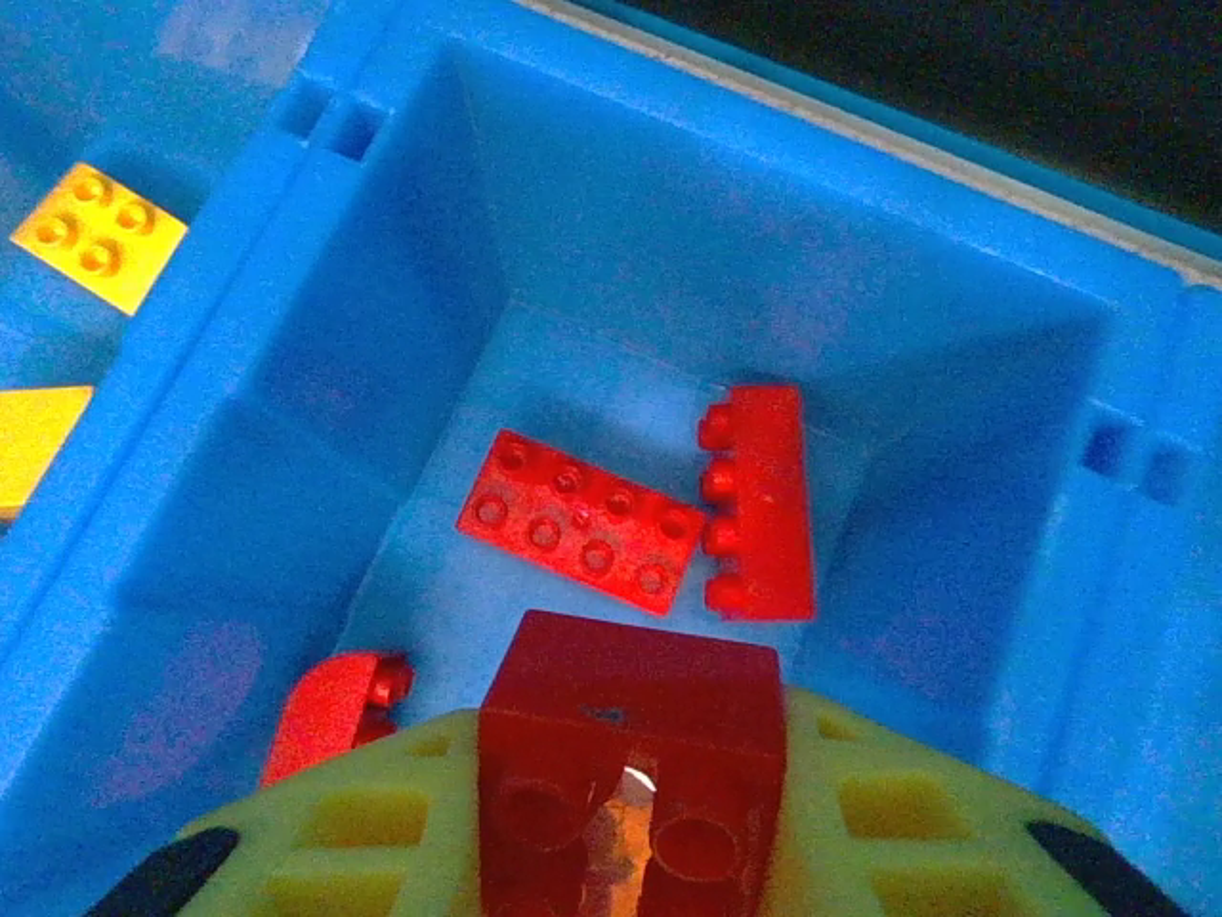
1. If the photo is revealed on screen with an upward wipe, which of the small red lego at (753, 482) or the yellow lego at (96, 230) shows up first?
the small red lego
2. If the image is turned a quarter turn counterclockwise, does the small red lego at (753, 482) end up higher or lower than the yellow lego at (96, 230)?
higher
3. Which side of the small red lego at (753, 482), right or left from the camera's view, can a gripper come in from sideways with no risk of bumping the yellow lego at (96, 230)?
right
